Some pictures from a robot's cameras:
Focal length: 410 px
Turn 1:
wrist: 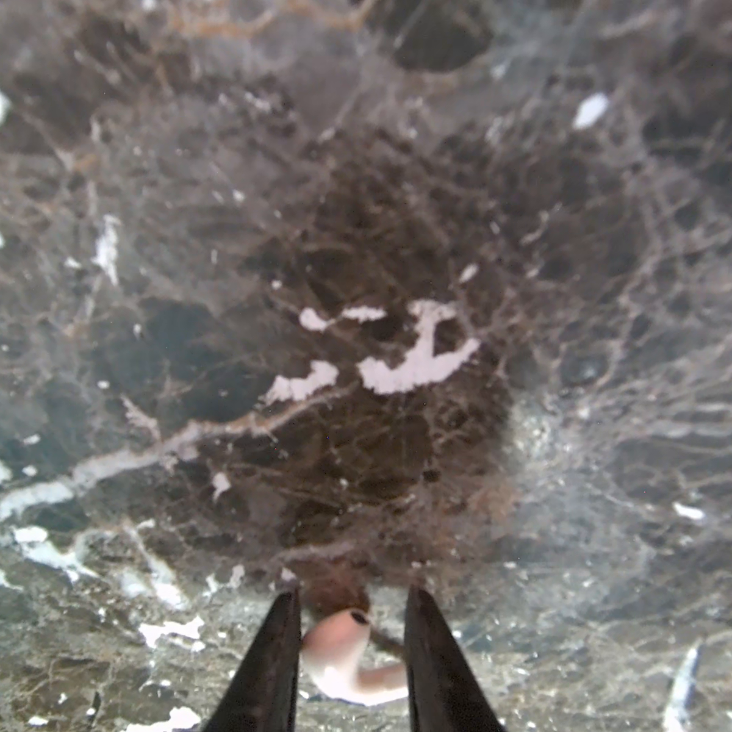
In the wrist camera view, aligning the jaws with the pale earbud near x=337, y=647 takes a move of 0.002 m left and 0.006 m down.
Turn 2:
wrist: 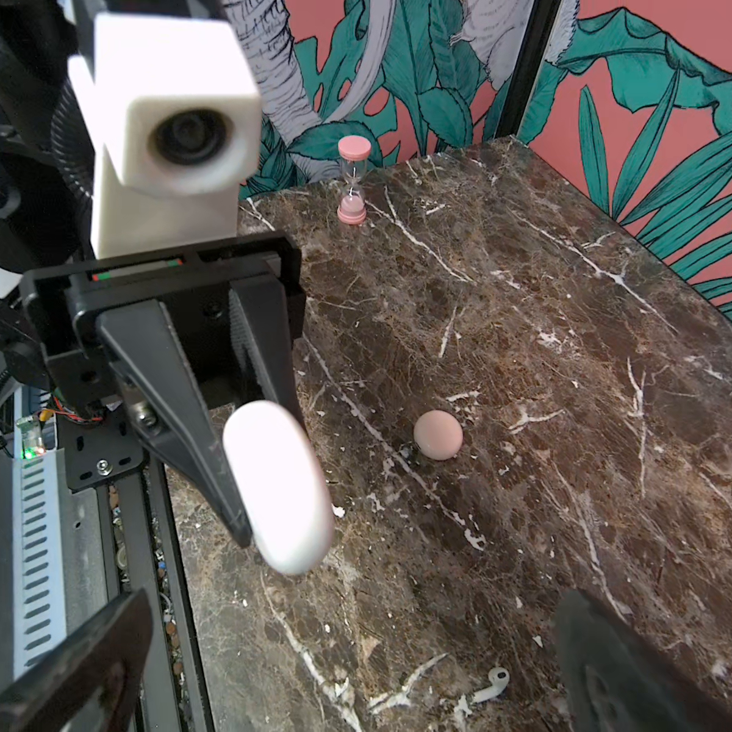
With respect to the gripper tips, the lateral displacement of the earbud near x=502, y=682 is 0.119 m right.
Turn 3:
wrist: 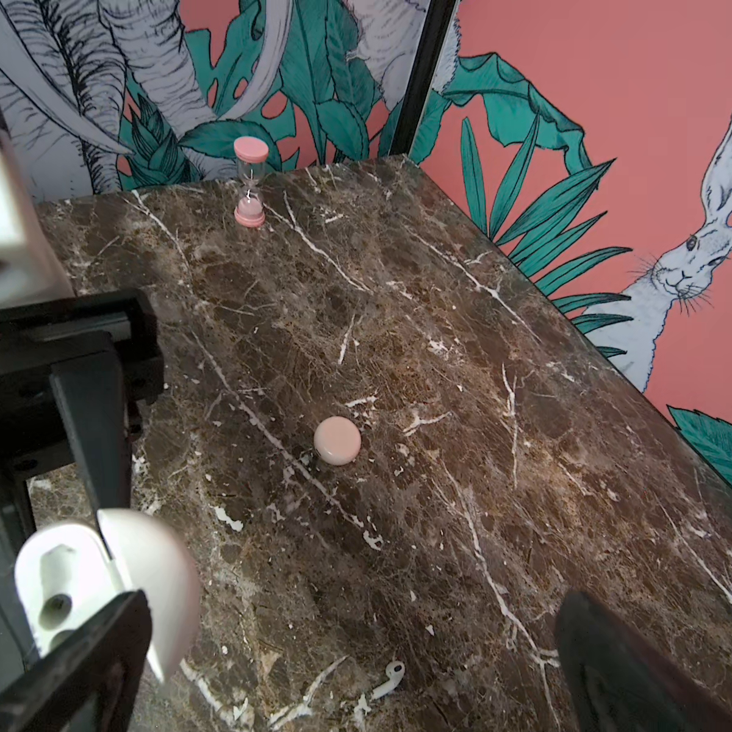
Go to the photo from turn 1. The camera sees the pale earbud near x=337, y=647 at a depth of 0.094 m.
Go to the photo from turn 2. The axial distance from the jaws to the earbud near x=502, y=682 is 0.120 m.
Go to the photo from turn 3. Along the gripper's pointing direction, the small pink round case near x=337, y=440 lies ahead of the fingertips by 0.288 m.
